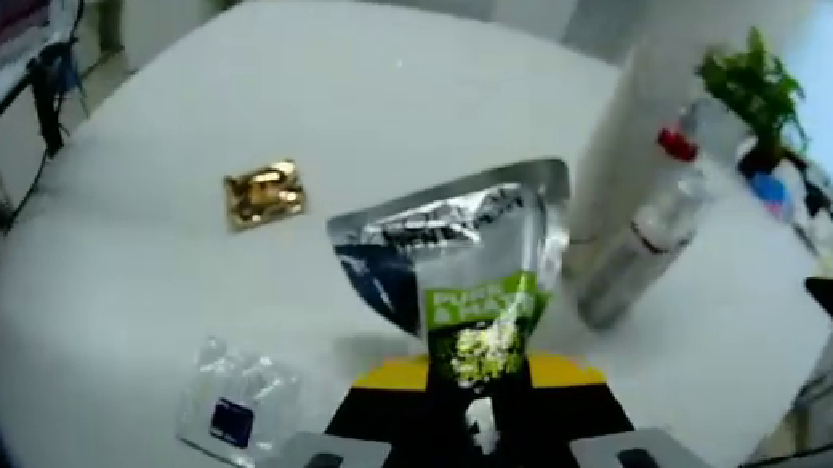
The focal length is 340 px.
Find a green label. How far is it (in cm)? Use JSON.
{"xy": [510, 295], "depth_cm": 10.6}
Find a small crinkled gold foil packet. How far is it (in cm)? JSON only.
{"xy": [268, 193], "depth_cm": 22.9}
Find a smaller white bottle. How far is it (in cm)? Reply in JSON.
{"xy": [660, 231], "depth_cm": 17.0}
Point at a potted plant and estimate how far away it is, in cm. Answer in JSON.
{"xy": [734, 71], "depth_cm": 65.1}
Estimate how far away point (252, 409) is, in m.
0.123
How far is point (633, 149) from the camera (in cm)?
18.6
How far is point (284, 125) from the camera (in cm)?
29.8
